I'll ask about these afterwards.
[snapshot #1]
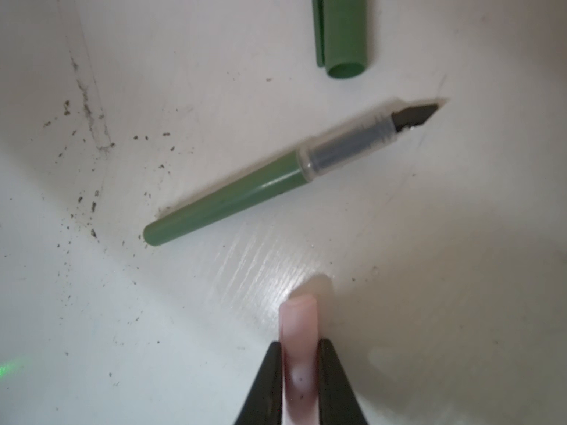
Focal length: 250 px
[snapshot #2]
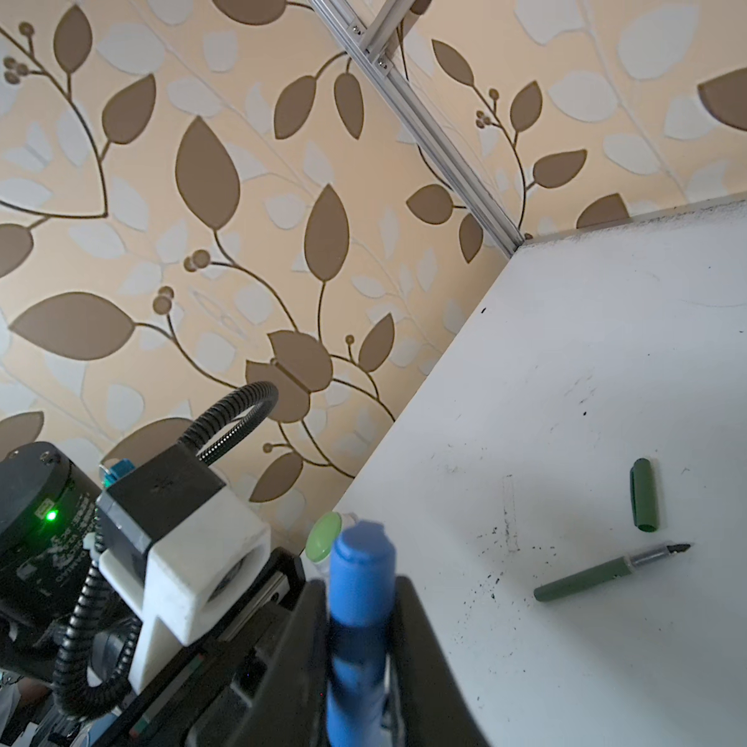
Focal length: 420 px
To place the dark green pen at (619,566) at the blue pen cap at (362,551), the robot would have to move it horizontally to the left in the image.
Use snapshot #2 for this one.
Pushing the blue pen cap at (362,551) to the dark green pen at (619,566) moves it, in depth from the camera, farther
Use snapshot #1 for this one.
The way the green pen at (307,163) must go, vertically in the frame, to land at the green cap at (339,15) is up.
